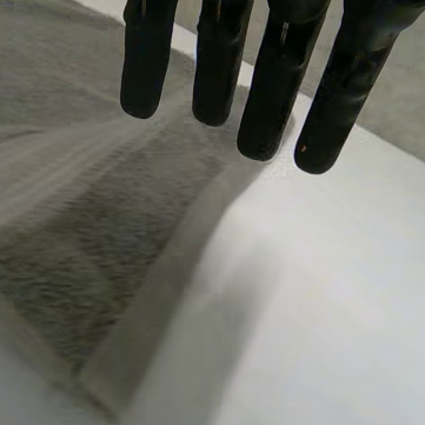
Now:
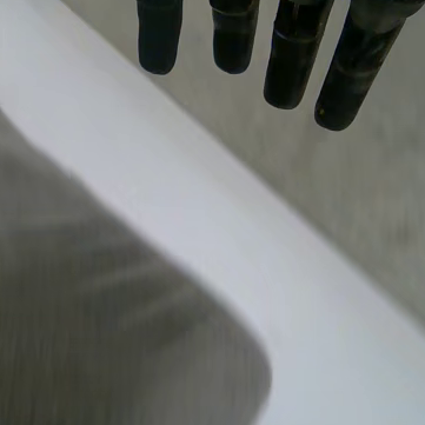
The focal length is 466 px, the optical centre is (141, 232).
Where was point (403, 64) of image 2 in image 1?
out of view
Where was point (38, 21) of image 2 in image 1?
out of view
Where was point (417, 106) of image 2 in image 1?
out of view
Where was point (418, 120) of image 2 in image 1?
out of view
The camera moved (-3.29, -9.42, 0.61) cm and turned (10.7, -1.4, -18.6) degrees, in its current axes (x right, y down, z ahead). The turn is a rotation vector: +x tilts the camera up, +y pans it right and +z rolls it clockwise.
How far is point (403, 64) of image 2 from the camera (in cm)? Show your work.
In image 1: out of view, so can't triangulate
Estimated depth ≈ 58.9 cm
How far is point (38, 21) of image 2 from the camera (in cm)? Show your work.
In image 1: out of view, so can't triangulate
Estimated depth ≈ 69.6 cm
